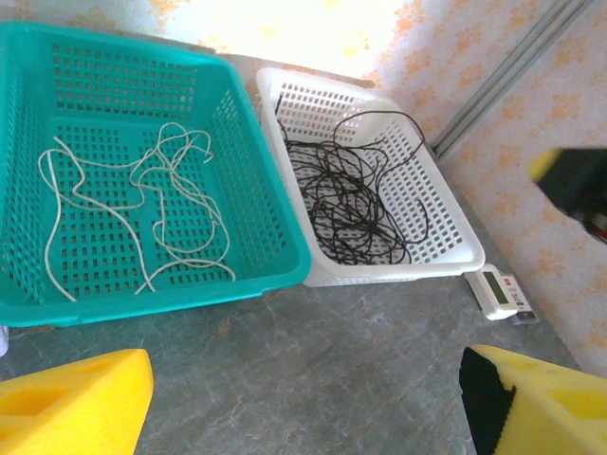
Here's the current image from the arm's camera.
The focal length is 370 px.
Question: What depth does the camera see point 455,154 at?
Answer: In this image, the depth of point 455,154 is roughly 85 centimeters.

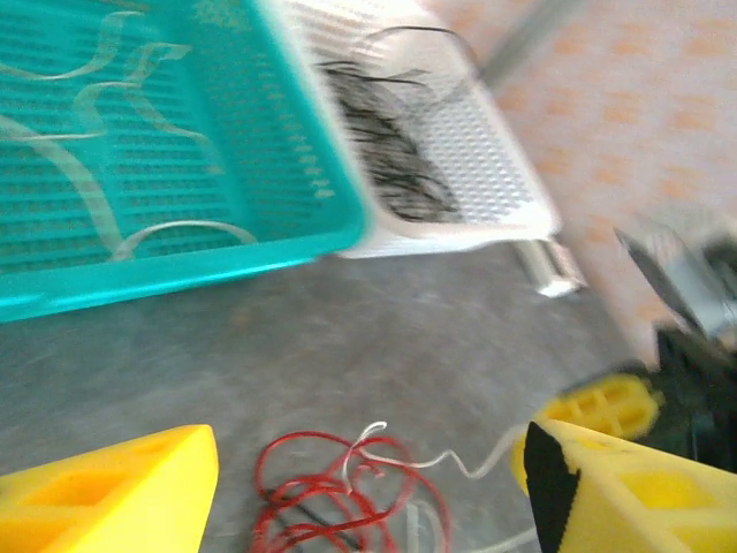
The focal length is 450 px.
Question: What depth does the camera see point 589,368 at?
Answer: In this image, the depth of point 589,368 is roughly 57 centimeters.

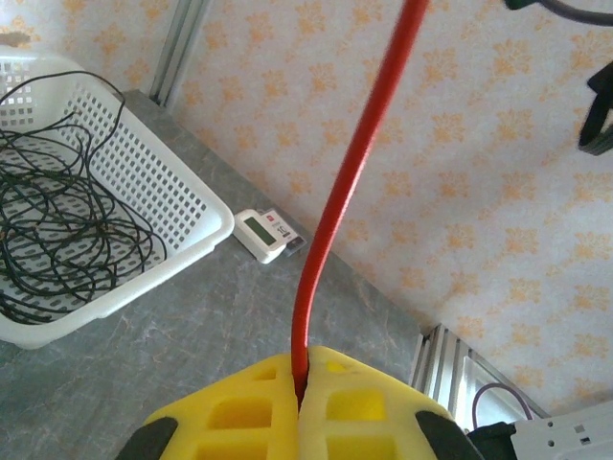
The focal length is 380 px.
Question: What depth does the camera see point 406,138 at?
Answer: In this image, the depth of point 406,138 is roughly 62 centimeters.

